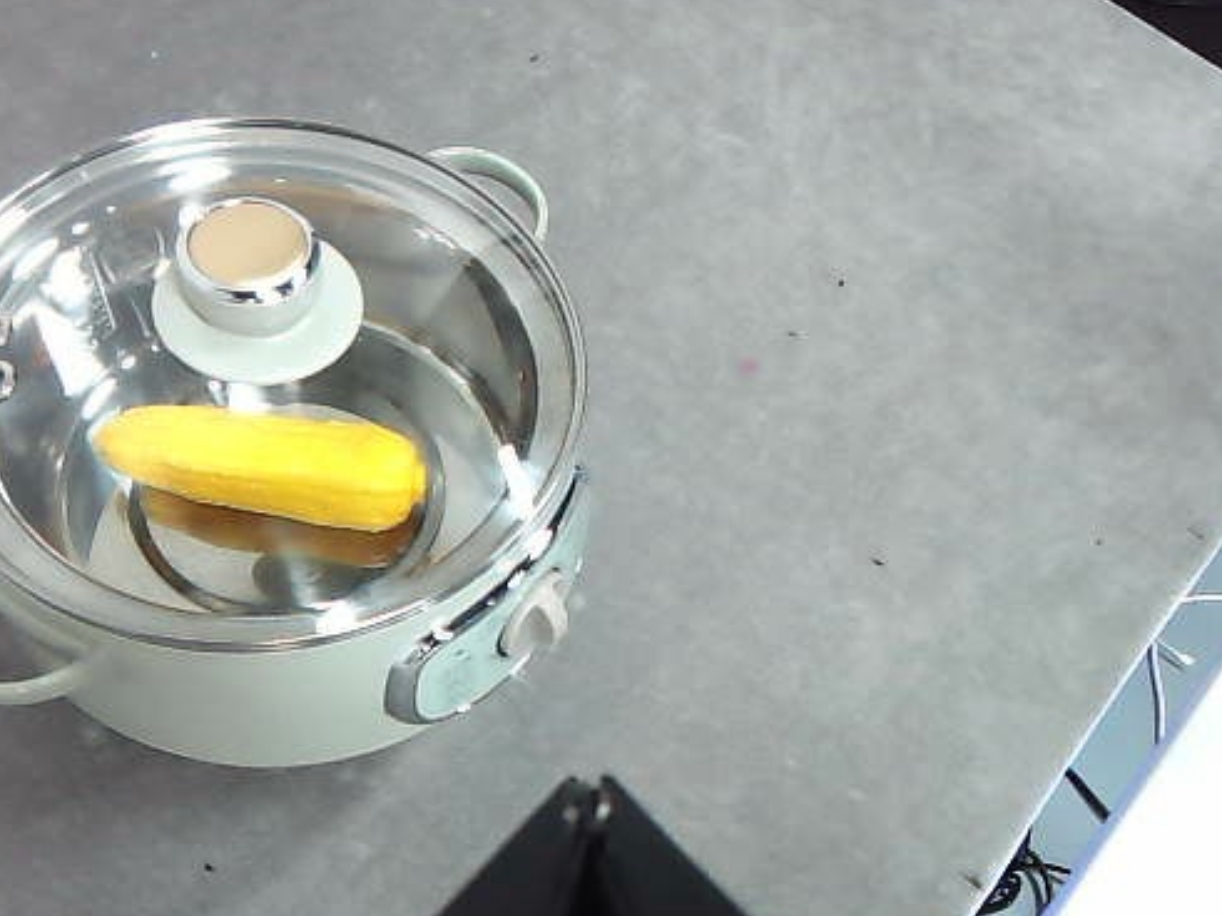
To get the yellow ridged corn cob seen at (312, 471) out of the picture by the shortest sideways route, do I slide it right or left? left
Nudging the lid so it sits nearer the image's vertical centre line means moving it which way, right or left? right
